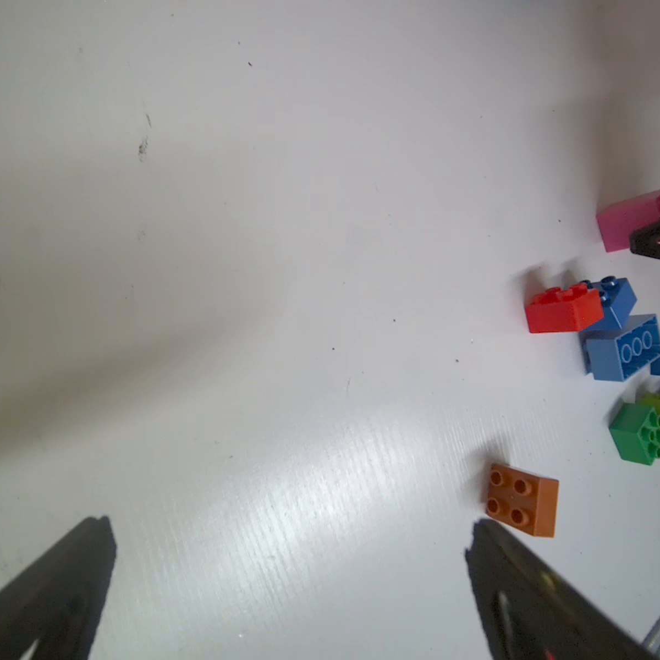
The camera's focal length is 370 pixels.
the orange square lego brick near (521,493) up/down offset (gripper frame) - Down by 9.9 cm
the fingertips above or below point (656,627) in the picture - Above
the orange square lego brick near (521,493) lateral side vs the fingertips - Right
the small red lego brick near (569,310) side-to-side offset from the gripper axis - Right by 18.0 cm
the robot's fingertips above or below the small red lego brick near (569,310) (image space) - Below
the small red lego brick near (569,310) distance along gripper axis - 15.5 cm
